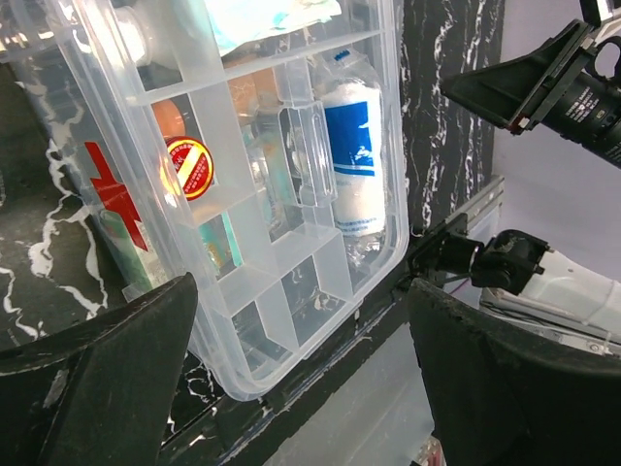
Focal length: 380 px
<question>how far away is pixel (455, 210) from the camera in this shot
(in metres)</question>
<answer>about 0.658 metres</answer>
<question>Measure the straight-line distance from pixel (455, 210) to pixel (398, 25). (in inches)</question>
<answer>about 13.5 inches</answer>
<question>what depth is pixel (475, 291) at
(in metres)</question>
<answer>about 0.792 metres</answer>
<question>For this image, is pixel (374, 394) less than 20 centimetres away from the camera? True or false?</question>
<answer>false</answer>
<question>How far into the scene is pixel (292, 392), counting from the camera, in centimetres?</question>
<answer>about 42.7 centimetres</answer>
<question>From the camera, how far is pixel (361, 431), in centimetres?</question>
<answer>about 57.7 centimetres</answer>
